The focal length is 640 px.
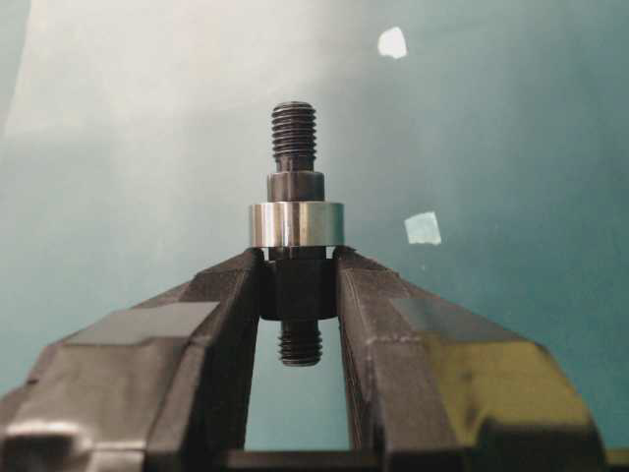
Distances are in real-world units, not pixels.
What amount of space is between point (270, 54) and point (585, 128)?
13.3 centimetres

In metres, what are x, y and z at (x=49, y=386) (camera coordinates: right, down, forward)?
(-0.028, 0.015, 0.069)

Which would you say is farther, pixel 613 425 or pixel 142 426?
pixel 613 425

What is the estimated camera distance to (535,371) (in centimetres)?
7.1

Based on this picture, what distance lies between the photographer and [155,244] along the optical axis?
249 millimetres

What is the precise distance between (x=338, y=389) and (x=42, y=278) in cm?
12.7

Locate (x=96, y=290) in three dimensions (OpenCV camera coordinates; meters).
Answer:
(-0.082, 0.017, 0.245)

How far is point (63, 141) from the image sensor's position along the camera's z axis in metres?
0.280

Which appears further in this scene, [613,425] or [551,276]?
[551,276]

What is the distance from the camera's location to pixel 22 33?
31.5 centimetres

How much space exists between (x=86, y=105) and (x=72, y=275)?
0.083 m

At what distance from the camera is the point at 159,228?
0.827 feet

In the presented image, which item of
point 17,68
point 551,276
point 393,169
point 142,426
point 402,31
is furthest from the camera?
point 17,68

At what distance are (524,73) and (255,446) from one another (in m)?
0.173

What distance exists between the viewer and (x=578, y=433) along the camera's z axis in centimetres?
6.3

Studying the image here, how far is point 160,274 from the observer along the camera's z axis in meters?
0.243

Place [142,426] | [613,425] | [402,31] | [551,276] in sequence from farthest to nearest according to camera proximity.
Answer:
1. [402,31]
2. [551,276]
3. [613,425]
4. [142,426]

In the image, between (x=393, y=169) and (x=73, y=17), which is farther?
(x=73, y=17)

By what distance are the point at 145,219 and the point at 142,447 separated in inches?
7.98

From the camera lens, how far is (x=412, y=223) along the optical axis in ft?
0.764

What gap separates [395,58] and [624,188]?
0.339 ft

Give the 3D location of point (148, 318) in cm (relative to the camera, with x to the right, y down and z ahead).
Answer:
(-2.3, 1.0, 9.1)

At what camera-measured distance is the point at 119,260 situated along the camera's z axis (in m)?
0.249
